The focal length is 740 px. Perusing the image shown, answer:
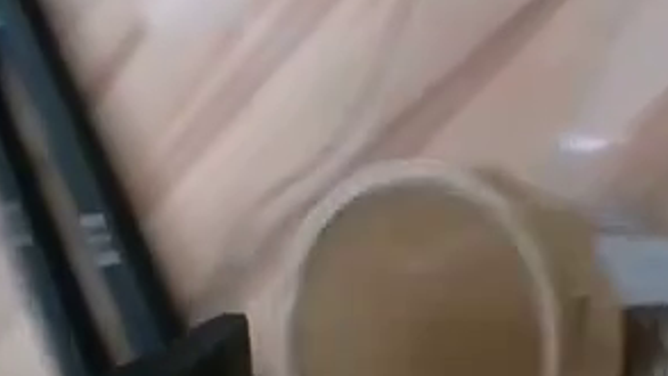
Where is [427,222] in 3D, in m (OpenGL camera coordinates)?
(0.016, -0.006, -0.120)

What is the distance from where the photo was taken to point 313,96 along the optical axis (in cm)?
29.1

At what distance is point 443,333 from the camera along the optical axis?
0.118m

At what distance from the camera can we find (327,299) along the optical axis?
13.3 cm

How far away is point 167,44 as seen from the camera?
350 millimetres

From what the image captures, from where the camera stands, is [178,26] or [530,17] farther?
[178,26]

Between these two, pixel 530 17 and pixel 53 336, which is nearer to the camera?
pixel 530 17

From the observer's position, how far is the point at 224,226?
31.9cm

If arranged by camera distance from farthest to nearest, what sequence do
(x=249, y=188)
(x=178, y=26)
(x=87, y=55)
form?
(x=87, y=55) → (x=178, y=26) → (x=249, y=188)

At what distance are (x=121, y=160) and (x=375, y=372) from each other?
0.268 meters

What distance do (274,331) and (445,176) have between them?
0.193 meters

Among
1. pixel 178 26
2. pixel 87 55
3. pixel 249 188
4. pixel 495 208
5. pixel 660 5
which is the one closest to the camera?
pixel 495 208

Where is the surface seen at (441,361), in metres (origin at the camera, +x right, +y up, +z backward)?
(0.018, -0.028, -0.118)

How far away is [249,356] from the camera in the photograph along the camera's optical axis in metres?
0.112

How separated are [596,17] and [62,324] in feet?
0.900

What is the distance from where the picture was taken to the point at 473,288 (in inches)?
4.51

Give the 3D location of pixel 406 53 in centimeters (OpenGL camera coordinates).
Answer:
(2.7, 4.8, -26.4)

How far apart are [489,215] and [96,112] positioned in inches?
12.06

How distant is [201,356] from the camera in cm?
9.1

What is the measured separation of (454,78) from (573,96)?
0.044 m

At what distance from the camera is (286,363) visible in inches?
5.53

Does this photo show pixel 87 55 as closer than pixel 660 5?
No

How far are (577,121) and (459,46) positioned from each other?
2.01 inches
